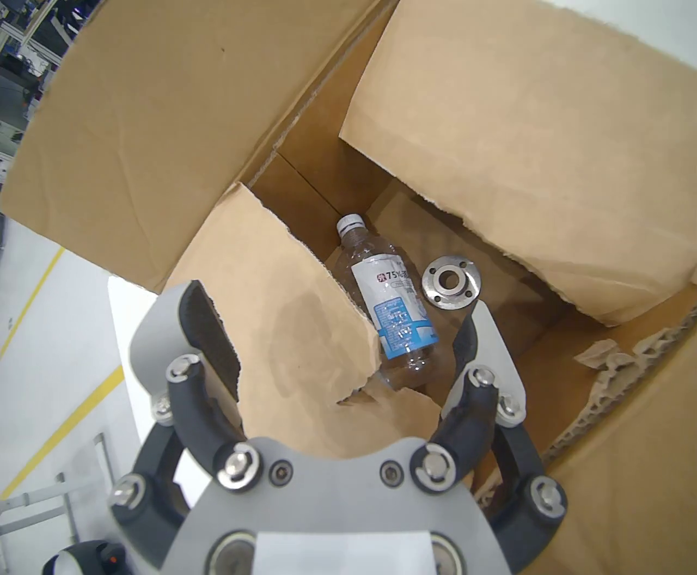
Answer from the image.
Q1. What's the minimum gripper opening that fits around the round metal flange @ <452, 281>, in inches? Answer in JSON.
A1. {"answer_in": 2.3}

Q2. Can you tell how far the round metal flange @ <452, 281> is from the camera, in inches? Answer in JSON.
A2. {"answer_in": 10.8}

